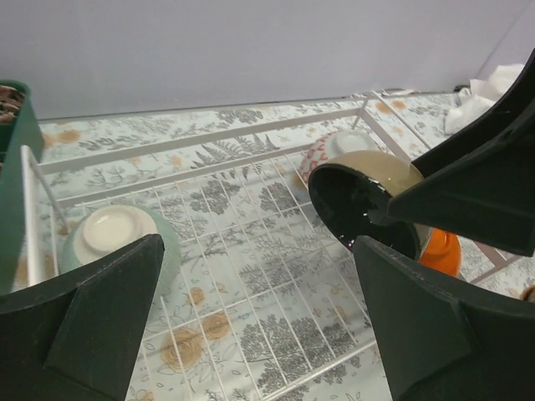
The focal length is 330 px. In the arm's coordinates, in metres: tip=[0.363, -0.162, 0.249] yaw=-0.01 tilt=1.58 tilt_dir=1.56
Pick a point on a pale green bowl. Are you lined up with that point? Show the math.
Pale green bowl: at (117, 238)
Where the gripper would land, going straight down: (216, 369)
Offset right in the image ≈ -0.101 m
Offset up in the image ≈ 0.074 m
Image right, in the arm's axes = (cos(yaw), sin(yaw)) = (cos(-0.01), sin(-0.01)) = (1.000, -0.010)
Image up, in the arm's axes = (-sin(yaw), cos(yaw)) = (0.010, 1.000)
Move = offset right * image right + offset up * image up = -0.101 * (1.000, -0.010) + 0.074 * (0.010, 1.000) = (-0.100, 0.075) m
Goal = tip + move = (0.363, -0.162) + (-0.100, 0.075) = (0.263, -0.087) m
Length of the move = sqrt((-0.100)^2 + 0.075^2) = 0.125 m
Lined up (within 0.02 m)? 0.125 >= 0.02, so no
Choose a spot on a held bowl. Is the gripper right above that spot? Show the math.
Held bowl: at (364, 209)
Where the gripper would land, going straight down: (216, 369)
Offset right in the image ≈ 0.110 m
Offset up in the image ≈ 0.105 m
Image right, in the arm's axes = (cos(yaw), sin(yaw)) = (cos(-0.01), sin(-0.01)) = (1.000, -0.010)
Image up, in the arm's axes = (-sin(yaw), cos(yaw)) = (0.010, 1.000)
Move = offset right * image right + offset up * image up = 0.110 * (1.000, -0.010) + 0.105 * (0.010, 1.000) = (0.111, 0.104) m
Goal = tip + move = (0.363, -0.162) + (0.111, 0.104) = (0.474, -0.058) m
Length of the move = sqrt(0.111^2 + 0.104^2) = 0.152 m
Lined up (within 0.02 m)? 0.152 >= 0.02, so no
